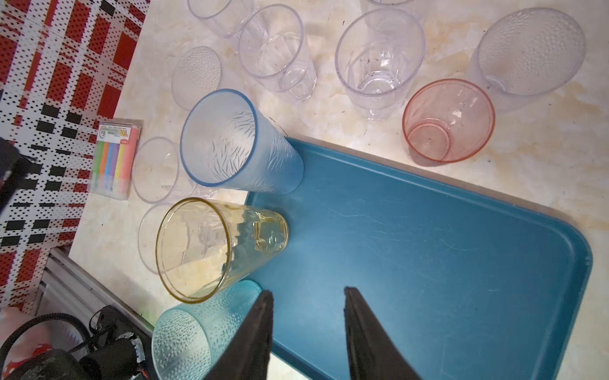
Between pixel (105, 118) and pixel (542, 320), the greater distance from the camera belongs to pixel (105, 118).
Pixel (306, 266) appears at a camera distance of 296 millimeters.
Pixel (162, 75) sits 422 millimeters from the camera.
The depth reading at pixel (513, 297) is 226 millimeters.
